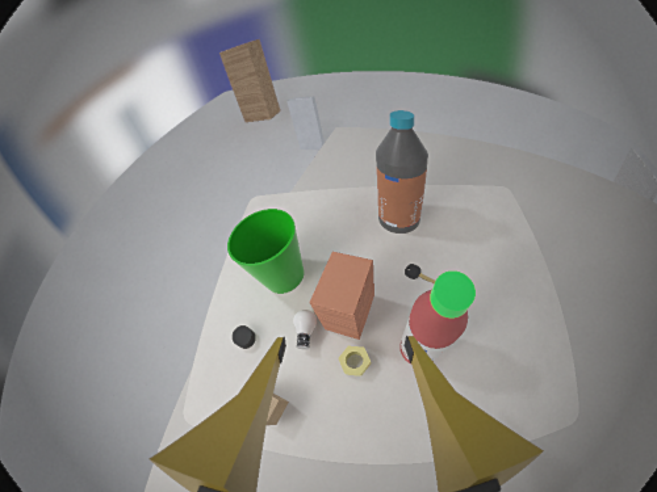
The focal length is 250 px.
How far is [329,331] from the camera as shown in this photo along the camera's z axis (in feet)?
0.968

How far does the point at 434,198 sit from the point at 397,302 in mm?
211

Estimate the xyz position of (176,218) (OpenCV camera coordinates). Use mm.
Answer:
(-1252, -228, 1751)

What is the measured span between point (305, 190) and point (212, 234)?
129.2cm

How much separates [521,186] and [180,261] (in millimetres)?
1750

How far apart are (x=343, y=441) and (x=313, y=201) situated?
385mm

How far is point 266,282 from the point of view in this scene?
0.304 meters

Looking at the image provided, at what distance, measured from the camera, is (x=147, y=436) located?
2.428 ft

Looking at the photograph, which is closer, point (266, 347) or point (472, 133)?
point (266, 347)

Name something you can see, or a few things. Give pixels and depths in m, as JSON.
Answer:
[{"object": "nut", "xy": [354, 350], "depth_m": 0.258}, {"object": "box", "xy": [344, 294], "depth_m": 0.230}, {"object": "bottle", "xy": [438, 324], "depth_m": 0.158}, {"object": "cap", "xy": [243, 336], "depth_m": 0.293}, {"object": "cup", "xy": [266, 243], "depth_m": 0.347}, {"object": "key", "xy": [417, 273], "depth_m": 0.319}]

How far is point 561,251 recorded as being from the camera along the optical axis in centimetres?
28.6

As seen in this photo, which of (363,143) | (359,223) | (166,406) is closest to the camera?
(359,223)

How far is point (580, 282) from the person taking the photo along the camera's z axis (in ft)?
0.801

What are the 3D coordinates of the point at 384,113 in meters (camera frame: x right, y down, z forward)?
(0.576, -1.377, 2.245)

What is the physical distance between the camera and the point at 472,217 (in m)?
0.364

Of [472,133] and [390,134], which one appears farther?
[472,133]

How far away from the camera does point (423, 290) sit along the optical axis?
30.5 cm

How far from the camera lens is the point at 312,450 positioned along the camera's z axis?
0.205 metres
